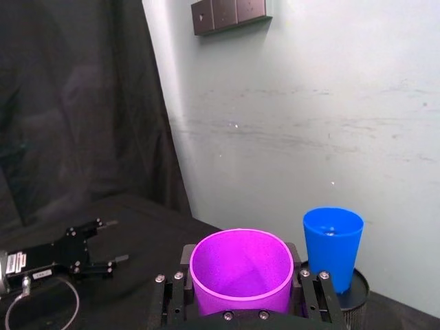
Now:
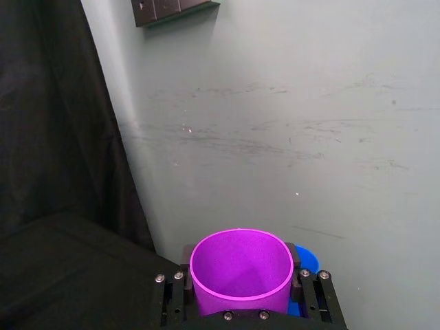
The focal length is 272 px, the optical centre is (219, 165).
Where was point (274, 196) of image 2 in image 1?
[311, 185]
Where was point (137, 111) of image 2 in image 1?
[187, 108]
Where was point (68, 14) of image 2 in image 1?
[136, 24]
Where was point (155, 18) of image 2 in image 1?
[213, 28]
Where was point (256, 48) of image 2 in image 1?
[302, 56]
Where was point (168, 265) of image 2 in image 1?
hidden
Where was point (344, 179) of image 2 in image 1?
[377, 170]
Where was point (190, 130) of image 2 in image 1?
[236, 126]
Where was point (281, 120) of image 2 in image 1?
[322, 118]
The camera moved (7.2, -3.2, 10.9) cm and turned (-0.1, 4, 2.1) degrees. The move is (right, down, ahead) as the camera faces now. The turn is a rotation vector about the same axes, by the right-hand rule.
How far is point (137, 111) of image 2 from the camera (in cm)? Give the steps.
In image 1: (187, 108)
Lens distortion: small
With the camera's turn undone = (187, 108) rotated by (0.1, -4, -2.1) degrees = (165, 108)
Disparity in x = 165 − 137 = 28 px
Pixels from centre = 165 − 219 = -54 px
Depth = (focal length × move right − pixels from centre × move ahead) / disparity = (272 × 7.2 − (-54) × 10.9) / 28 = (1958.4 − (-588.6)) / 28 = 2547 / 28 = 91.0 cm
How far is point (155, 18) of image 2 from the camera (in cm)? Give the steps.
In image 1: (213, 28)
Lens distortion: small
With the camera's turn undone = (213, 28) rotated by (0.1, -4, -2.1) degrees = (189, 27)
Disparity in x = 189 − 155 = 34 px
Pixels from centre = 189 − 219 = -30 px
Depth = (focal length × move right − pixels from centre × move ahead) / disparity = (272 × 7.2 − (-30) × 10.9) / 34 = (1958.4 − (-327)) / 34 = 2285.4 / 34 = 67.2 cm
